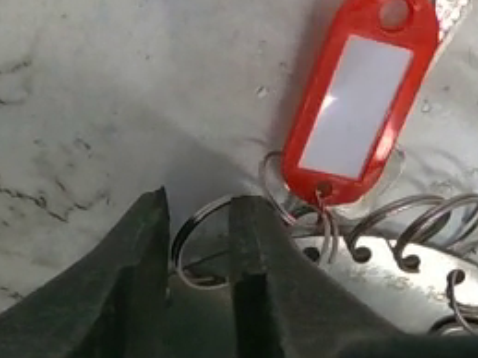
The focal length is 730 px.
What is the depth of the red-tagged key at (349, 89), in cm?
14.9
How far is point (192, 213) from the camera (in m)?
0.16
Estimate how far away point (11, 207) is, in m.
0.15
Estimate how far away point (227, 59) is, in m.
0.14
